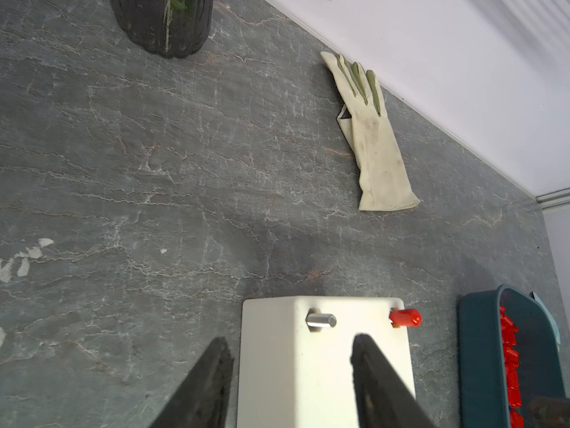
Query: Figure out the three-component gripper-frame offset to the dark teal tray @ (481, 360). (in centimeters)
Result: 26.2 centimetres right / 26.5 centimetres down / 17.6 centimetres forward
